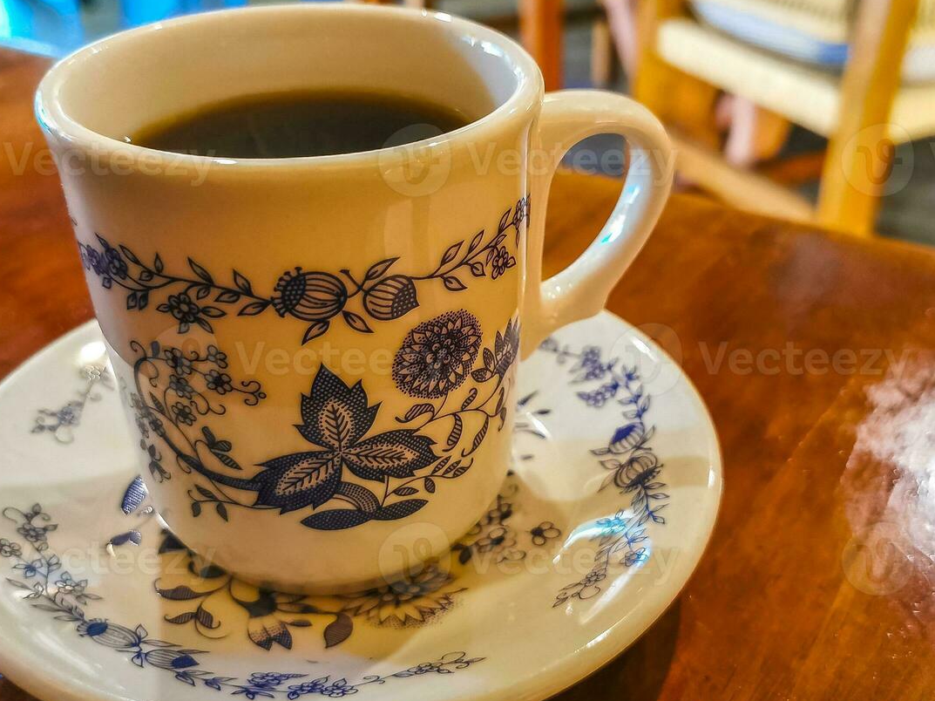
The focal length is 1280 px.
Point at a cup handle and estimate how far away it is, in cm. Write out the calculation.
Position in the image: (623, 219)
Opposite edges: (530, 352), (620, 96)
Span in pixels = √((620 - 530)² + (352 - 96)²) = 271 px
True span ≈ 5.2 cm
Depth = focal length × true span / span in pixels = 1280 × 5.2 / 271 = 24.6 cm
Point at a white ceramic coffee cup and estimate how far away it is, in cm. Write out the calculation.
Position in the image: (332, 279)
Opposite edges: (294, 590), (359, 5)
Span in pixels = √((359 - 294)² + (590 - 5)²) = 589 px
True span ≈ 9.6 cm
Depth = focal length × true span / span in pixels = 1280 × 9.6 / 589 = 20.9 cm
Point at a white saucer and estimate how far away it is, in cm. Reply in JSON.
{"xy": [324, 657], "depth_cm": 21.0}
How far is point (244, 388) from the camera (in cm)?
20.0
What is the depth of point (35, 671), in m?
0.192
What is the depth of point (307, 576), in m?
0.221
